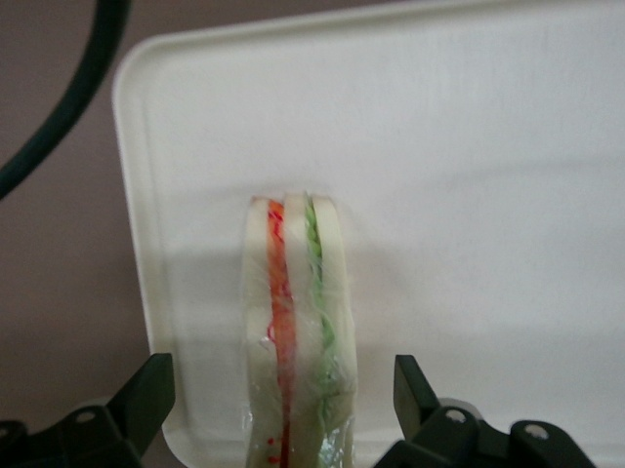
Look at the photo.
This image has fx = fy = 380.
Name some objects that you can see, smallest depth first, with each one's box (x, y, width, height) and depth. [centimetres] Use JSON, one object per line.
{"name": "wrapped sandwich", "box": [243, 195, 113, 273], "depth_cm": 16.8}
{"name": "white tray", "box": [114, 0, 511, 467], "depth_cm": 20.0}

